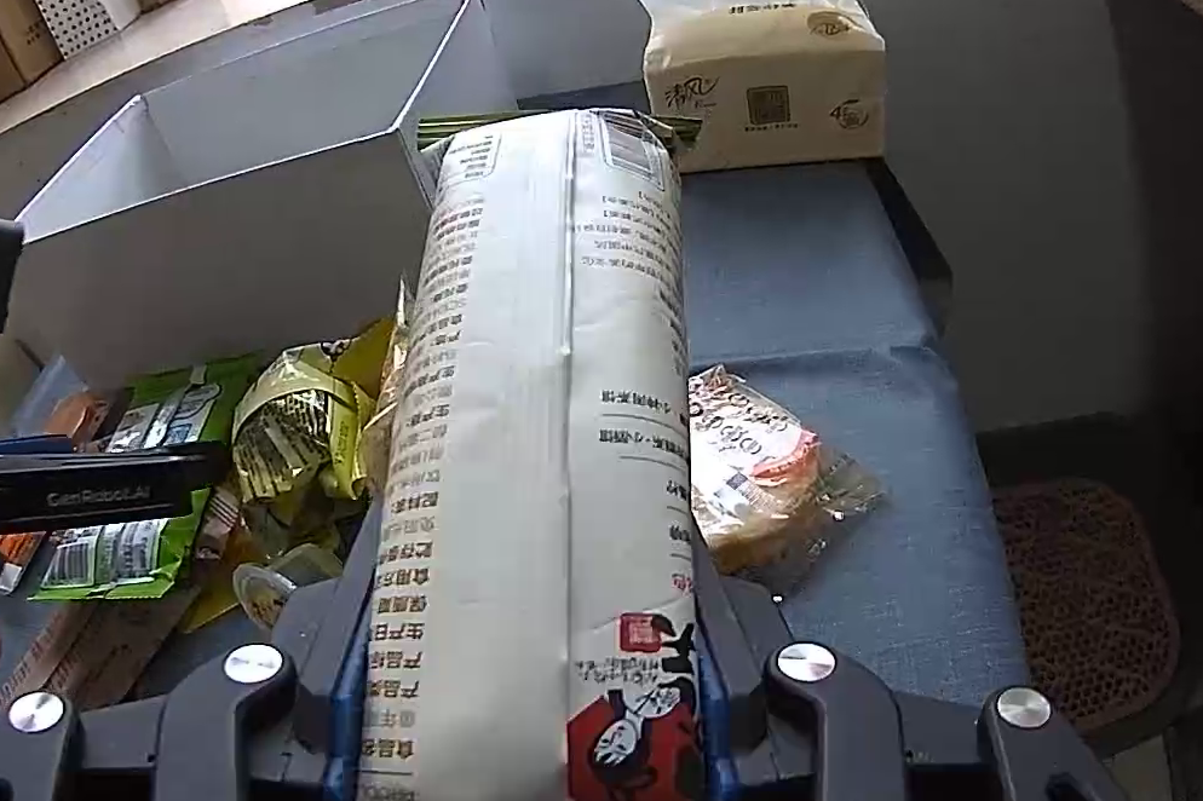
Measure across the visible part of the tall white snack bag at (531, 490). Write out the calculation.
True size: about 4.0 cm
Opposite edges: (386, 495), (687, 486)
Size in the image = sqrt((687 - 386)^2 + (495 - 486)^2) = 301 px
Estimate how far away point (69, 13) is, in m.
0.785
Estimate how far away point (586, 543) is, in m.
0.087
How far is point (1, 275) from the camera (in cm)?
19.6
